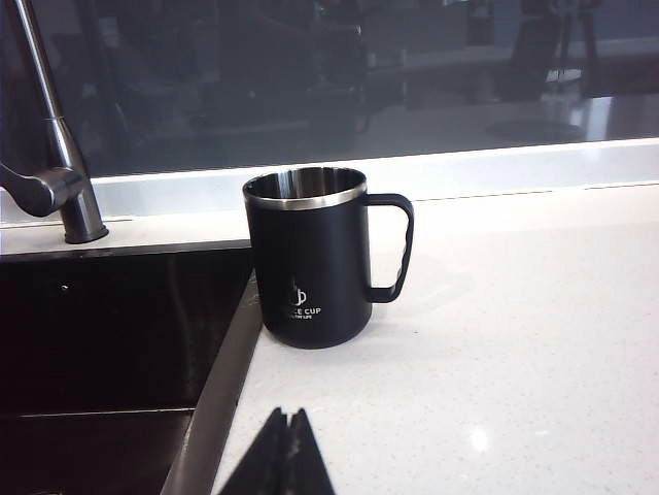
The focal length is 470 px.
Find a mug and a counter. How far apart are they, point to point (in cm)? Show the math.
Mug: pixel (307, 259), depth ≈ 29.4 cm
Counter: pixel (515, 341), depth ≈ 31.7 cm
Gap across the image ≈ 15.0 cm
Depth gap = 31.7 − 29.4 = 2.3 cm
Total distance = √(gap across the image² + depth gap²) = √(15.0² + 2.3²) = 15.2 cm
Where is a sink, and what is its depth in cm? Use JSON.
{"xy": [104, 330], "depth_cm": 52.6}
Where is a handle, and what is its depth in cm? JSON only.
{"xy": [409, 243], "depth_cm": 31.6}
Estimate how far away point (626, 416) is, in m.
0.25
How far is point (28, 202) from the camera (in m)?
0.48
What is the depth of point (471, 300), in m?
0.37
